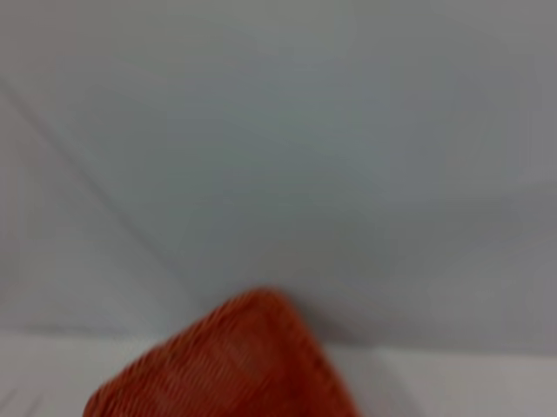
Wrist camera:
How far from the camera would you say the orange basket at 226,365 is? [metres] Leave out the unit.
0.484

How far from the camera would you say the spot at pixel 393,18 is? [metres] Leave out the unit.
0.248

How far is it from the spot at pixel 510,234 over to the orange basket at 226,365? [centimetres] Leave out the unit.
28.0

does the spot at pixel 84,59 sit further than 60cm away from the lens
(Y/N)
N

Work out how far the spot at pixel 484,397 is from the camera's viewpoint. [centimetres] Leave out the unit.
39.6

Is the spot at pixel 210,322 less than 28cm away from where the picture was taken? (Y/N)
N

